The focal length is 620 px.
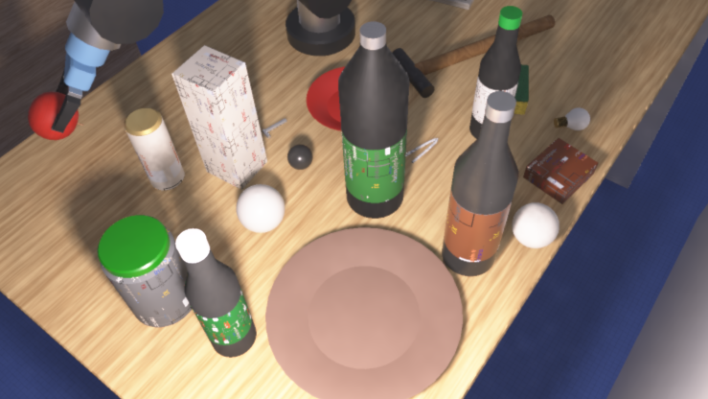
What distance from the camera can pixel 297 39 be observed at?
44.19 inches

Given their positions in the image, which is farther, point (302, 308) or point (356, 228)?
point (356, 228)

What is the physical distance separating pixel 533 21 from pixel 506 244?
0.480 meters

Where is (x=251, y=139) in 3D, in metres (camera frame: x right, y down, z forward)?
(-0.152, -0.089, 0.924)

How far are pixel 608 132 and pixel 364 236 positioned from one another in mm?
449

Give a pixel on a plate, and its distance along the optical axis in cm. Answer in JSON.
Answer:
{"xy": [364, 317], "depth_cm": 82.4}

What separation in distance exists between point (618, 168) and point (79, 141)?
1.518 metres

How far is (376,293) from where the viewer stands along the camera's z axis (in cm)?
84.4

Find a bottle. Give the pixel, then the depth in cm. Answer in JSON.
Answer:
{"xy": [498, 65], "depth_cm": 88.2}

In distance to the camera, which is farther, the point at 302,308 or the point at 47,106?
the point at 47,106

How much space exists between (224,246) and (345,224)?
178mm

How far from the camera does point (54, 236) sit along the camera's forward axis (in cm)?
92.3

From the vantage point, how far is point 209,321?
0.717m

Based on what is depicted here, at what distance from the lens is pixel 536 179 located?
3.068ft

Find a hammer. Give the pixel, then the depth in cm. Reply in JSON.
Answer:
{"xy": [459, 56], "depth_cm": 109.7}

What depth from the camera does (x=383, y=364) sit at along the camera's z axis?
78.5cm

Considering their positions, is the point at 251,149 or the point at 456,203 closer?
the point at 456,203

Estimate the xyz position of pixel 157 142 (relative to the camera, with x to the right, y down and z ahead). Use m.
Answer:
(-0.278, -0.081, 0.882)

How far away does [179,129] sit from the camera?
3.425 feet

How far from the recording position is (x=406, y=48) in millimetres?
1146
